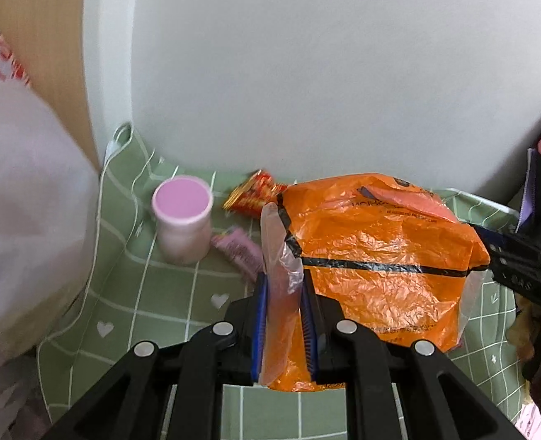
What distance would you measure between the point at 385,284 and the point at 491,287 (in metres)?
0.290

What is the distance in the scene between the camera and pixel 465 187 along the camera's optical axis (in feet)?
1.040

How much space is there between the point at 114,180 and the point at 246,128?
5.56 inches

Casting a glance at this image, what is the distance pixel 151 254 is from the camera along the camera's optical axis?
21.3 centimetres

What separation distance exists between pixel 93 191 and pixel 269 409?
0.666 feet

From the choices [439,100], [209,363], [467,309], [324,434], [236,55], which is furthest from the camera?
[439,100]

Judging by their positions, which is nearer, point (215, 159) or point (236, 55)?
point (236, 55)

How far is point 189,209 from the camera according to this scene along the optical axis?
0.183 meters

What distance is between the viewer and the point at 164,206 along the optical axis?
0.586 ft

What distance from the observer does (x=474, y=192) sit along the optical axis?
325 millimetres

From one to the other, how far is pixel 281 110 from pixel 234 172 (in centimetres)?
9.3

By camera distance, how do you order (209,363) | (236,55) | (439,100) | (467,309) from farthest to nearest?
(439,100), (236,55), (467,309), (209,363)

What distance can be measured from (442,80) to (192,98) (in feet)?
0.853

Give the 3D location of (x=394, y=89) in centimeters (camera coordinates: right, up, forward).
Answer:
(12.4, 13.3, 21.1)

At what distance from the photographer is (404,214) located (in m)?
0.135

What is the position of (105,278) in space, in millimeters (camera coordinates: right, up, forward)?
(-137, -48, 175)

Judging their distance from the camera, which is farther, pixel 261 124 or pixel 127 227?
pixel 261 124

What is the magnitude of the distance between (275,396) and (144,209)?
0.658 ft

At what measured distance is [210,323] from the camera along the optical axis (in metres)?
0.193

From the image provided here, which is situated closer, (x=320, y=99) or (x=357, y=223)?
(x=357, y=223)

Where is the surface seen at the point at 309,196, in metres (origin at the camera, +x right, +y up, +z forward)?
(0.022, 0.013, 0.139)

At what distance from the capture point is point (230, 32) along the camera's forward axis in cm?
17.2

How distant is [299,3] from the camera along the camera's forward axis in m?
0.151
